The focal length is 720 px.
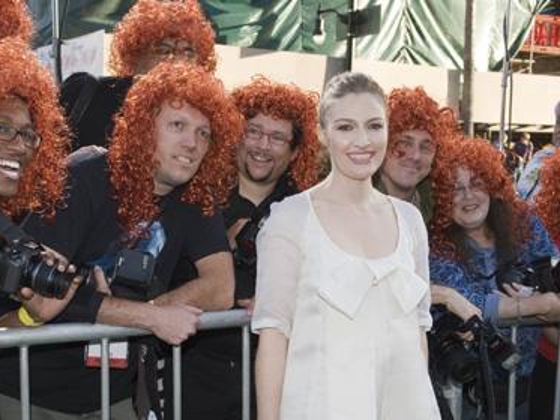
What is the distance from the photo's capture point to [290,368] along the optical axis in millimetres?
2101

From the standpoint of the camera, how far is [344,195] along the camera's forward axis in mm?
2228

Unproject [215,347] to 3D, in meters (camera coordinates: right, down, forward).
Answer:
(-0.25, 0.52, 2.74)

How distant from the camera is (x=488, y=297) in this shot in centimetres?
289

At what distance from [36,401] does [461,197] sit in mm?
1893

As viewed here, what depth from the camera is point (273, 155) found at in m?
3.01

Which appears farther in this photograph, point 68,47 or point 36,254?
point 68,47

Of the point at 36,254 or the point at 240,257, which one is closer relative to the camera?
the point at 36,254

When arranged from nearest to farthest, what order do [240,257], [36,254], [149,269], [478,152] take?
[36,254], [149,269], [240,257], [478,152]

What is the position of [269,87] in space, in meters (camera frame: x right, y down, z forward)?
(-0.05, -0.53, 3.11)

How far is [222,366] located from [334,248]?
857 millimetres

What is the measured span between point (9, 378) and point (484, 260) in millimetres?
1932

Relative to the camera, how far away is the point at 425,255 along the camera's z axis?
2.33 metres

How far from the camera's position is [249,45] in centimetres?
1216

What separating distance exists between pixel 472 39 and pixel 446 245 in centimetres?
1142

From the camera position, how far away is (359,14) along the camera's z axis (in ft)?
27.5

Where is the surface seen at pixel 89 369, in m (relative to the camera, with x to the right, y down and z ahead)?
(-0.66, 0.55, 2.48)

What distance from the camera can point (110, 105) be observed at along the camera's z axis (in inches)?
126

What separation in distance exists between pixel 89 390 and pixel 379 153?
50.3 inches

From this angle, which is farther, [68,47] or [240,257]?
[68,47]

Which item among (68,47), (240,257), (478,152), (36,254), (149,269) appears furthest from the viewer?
(68,47)

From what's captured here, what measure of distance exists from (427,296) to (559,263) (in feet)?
2.95

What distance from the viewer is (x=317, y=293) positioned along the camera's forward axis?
209 cm
